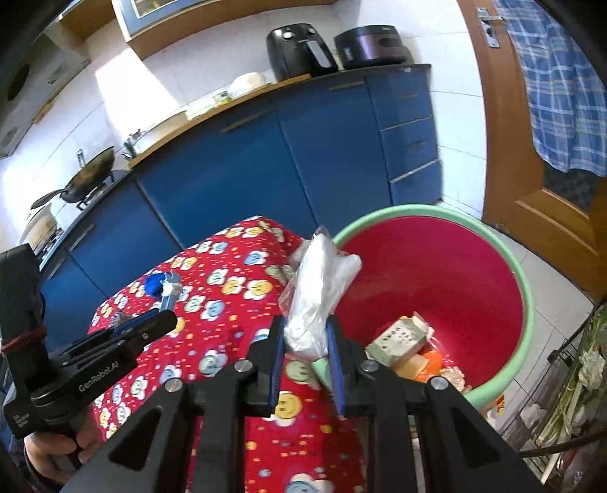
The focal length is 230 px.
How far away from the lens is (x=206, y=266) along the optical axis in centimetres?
40.1

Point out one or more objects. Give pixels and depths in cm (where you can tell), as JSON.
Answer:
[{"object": "wire rack", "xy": [569, 398]}, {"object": "crumpled clear plastic bag", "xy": [319, 296]}, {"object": "carton", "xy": [398, 339], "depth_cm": 32.6}]

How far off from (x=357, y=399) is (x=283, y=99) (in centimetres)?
75.8

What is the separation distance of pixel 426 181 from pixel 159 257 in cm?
123.1

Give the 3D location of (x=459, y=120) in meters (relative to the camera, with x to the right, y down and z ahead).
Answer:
(0.703, -0.646, 0.731)

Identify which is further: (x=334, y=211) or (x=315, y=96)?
(x=334, y=211)

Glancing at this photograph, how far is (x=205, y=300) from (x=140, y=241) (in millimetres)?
498

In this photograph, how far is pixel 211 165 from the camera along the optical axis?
24.05 inches

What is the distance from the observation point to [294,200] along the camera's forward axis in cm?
79.4

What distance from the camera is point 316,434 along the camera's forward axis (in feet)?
0.508

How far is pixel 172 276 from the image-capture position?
0.629 feet

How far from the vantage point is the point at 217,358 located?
0.244 meters

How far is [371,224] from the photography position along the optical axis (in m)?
0.284

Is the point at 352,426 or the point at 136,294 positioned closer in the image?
the point at 352,426

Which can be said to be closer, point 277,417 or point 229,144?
point 277,417

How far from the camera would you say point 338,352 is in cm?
8.9

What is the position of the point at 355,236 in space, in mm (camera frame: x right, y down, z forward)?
(64, -33, 283)

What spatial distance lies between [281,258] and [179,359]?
0.772 ft
